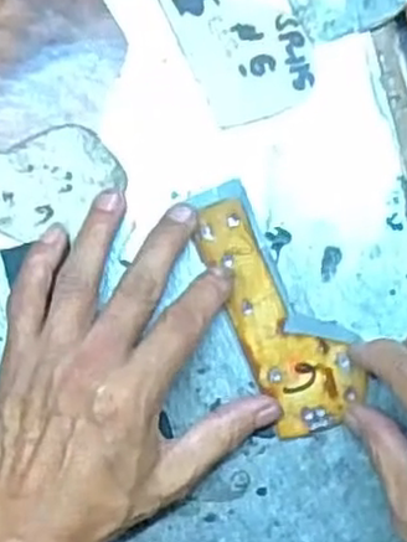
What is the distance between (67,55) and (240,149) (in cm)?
9.0

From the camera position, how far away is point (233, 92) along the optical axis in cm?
41.0

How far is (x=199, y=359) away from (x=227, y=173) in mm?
89

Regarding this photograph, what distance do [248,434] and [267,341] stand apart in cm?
4.6

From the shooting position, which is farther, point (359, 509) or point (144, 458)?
point (359, 509)

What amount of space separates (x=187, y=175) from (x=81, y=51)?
0.07m

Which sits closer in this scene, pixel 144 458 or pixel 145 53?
pixel 144 458

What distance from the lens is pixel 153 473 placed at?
36.3cm

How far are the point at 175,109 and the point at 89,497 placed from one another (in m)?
0.18

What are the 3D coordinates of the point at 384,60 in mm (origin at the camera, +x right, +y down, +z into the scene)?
(85, -98, 419)

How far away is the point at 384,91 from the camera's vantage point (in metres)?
0.42

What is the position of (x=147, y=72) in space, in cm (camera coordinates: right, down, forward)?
(-2.7, -9.1, 40.5)

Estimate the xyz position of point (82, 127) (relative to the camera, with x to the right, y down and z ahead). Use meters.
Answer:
(-0.056, -0.065, 0.399)

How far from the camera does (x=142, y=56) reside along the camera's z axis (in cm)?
40.5

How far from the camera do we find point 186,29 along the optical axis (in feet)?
1.34

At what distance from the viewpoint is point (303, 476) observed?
0.40 metres

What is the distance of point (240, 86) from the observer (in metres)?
0.41

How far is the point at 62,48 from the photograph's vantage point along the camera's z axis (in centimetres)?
39.8

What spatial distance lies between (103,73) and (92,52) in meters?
0.01

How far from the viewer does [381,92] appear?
0.42m
